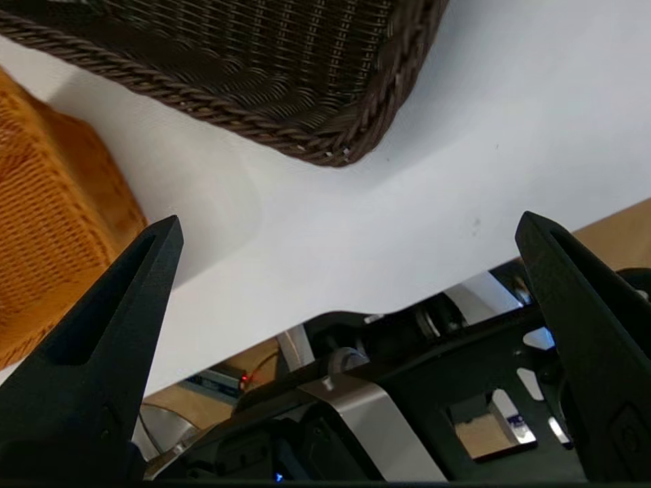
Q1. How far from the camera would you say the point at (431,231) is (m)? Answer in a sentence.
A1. The z-distance from the camera to the point at (431,231) is 0.33 m.

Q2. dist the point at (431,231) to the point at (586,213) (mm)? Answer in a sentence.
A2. The estimated distance from the point at (586,213) to the point at (431,231) is 104 mm.

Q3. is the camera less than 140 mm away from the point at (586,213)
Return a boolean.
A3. False

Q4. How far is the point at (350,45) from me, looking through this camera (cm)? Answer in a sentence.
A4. In camera coordinates, the point at (350,45) has a depth of 30 cm.

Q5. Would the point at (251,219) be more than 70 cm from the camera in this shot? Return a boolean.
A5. False

